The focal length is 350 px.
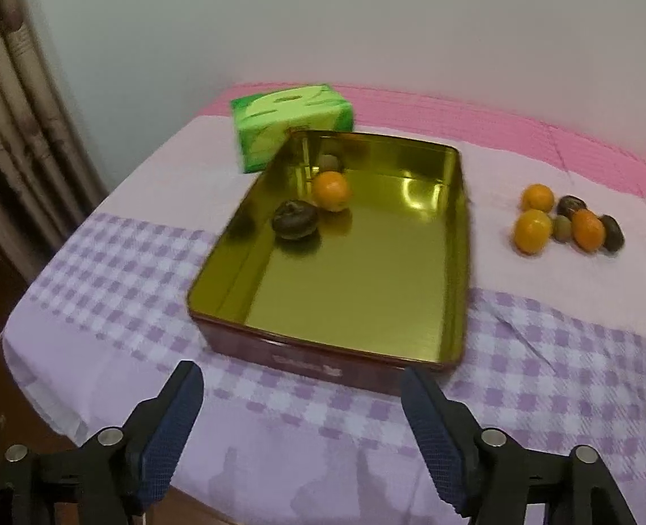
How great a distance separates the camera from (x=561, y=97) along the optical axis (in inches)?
16.87

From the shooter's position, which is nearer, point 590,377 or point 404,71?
point 590,377

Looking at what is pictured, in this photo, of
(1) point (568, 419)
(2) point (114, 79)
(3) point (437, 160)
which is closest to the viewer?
(1) point (568, 419)

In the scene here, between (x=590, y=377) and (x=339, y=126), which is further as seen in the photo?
(x=339, y=126)

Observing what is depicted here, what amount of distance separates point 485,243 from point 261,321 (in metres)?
0.21

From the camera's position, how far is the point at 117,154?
0.89m

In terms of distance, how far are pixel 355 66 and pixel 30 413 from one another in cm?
121.2

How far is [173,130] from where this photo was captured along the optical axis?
2.499ft

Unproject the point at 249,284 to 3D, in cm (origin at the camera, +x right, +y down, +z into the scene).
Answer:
(-6.0, 1.8, 28.1)

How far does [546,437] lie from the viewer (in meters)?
0.18

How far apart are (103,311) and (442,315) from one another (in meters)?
0.29

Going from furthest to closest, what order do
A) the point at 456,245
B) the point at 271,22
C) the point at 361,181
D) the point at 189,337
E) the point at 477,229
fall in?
the point at 271,22 > the point at 361,181 > the point at 477,229 > the point at 456,245 > the point at 189,337

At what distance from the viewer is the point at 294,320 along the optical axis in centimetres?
25.8

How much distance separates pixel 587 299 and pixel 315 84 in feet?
1.80

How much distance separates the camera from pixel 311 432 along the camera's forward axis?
20.2cm

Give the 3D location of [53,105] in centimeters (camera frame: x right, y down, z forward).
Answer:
(-80.9, -49.5, 74.8)

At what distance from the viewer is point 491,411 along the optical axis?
0.656 ft

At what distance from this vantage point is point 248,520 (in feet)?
0.55

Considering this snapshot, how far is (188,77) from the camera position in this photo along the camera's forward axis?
2.091 feet

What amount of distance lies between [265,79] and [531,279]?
572 mm

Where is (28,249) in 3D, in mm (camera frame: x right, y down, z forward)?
(-915, -52, 804)

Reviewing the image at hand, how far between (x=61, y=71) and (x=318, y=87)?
34.05 inches

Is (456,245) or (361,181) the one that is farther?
(361,181)
